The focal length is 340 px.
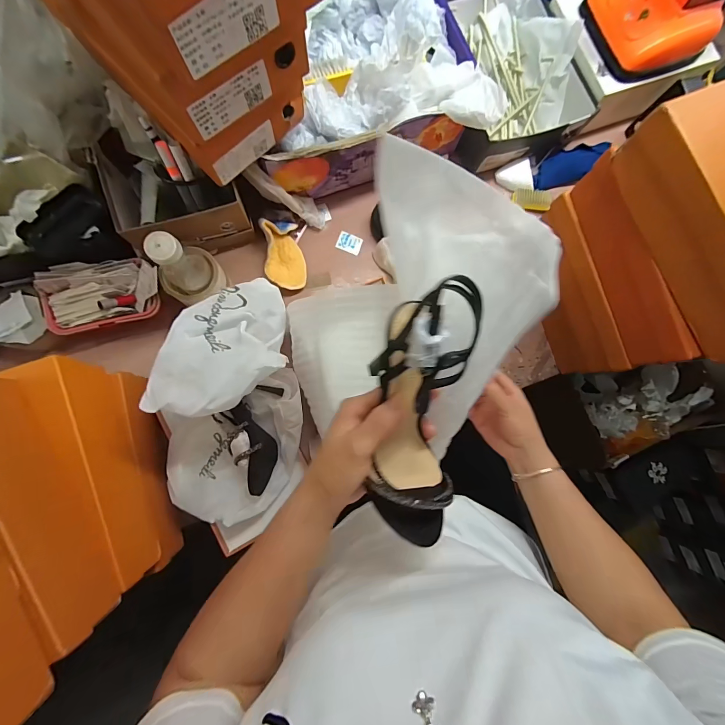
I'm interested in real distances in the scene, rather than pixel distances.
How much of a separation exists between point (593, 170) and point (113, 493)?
0.75 m

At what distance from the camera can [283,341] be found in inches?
22.06

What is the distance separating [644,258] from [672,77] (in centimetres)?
52.7

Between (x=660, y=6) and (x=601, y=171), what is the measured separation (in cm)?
42.3

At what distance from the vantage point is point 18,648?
0.28 metres

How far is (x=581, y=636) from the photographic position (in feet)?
0.71

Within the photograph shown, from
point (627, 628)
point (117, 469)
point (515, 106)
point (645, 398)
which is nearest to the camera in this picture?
point (627, 628)

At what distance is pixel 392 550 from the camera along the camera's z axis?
14.67 inches

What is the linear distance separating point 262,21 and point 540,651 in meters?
0.55

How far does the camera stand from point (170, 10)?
275mm

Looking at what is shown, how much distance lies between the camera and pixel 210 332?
1.624 ft

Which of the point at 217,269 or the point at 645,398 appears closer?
the point at 217,269

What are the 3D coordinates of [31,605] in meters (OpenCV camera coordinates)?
(-0.285, 0.211, 0.310)

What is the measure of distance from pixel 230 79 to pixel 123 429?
45.6cm

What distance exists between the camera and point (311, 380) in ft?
1.71

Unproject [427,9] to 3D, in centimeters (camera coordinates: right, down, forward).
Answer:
(11.1, -58.9, 57.7)

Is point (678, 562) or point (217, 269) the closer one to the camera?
point (217, 269)

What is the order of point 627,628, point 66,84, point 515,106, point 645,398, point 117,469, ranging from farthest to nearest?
point 645,398
point 515,106
point 66,84
point 117,469
point 627,628

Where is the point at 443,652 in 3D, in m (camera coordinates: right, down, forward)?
(0.055, 0.193, 0.224)

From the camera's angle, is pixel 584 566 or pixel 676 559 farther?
pixel 676 559

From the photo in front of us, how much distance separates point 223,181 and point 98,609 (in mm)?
533

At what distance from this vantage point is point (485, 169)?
68.2cm

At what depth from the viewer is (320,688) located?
219 mm
